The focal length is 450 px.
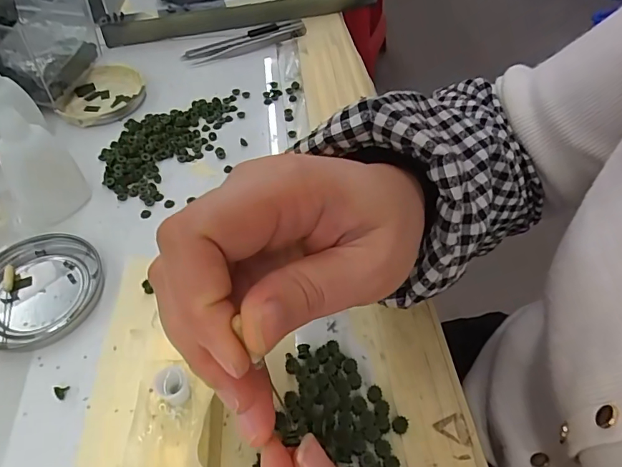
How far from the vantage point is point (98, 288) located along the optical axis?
28.0cm

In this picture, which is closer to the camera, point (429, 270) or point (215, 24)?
point (429, 270)

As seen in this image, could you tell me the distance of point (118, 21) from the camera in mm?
441

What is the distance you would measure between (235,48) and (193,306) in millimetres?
394

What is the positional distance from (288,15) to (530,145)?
12.18 inches

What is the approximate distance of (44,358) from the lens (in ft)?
0.833

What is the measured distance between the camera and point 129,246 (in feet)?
0.987

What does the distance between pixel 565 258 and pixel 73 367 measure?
282 mm

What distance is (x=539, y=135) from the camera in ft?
0.977

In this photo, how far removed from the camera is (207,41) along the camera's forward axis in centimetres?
46.5

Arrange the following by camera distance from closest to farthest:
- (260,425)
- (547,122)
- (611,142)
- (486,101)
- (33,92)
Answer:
(260,425) < (611,142) < (547,122) < (486,101) < (33,92)

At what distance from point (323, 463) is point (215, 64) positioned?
0.391m

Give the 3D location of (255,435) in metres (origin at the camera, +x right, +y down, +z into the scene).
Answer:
(-0.018, 0.066, 0.148)

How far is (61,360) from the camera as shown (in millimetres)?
253

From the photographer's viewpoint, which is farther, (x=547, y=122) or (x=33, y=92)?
(x=33, y=92)

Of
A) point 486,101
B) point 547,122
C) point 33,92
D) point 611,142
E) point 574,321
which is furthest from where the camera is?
point 33,92

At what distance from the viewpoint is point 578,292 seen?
238mm

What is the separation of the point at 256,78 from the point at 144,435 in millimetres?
327

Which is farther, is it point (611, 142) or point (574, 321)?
point (611, 142)

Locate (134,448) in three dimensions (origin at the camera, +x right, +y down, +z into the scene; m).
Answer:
(-0.076, 0.092, 0.194)

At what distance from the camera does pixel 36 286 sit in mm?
283

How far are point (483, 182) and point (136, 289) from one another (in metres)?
0.210

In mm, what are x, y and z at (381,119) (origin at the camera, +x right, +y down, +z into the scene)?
(30, -49, 193)
